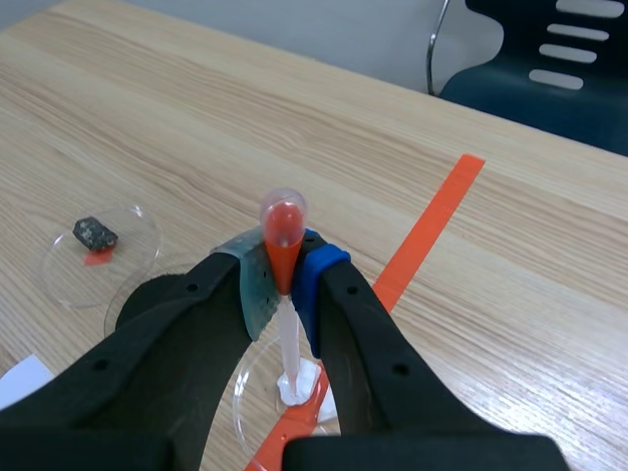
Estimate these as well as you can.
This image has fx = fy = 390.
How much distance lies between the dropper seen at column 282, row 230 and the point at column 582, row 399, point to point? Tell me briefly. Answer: Straight line: 8.7 inches.
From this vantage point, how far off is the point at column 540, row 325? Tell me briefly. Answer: Roughly 9.6 inches.
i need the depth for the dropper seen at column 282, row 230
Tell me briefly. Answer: Its depth is about 3.8 inches.
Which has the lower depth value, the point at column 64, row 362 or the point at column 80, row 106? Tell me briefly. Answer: The point at column 64, row 362 sits closer.
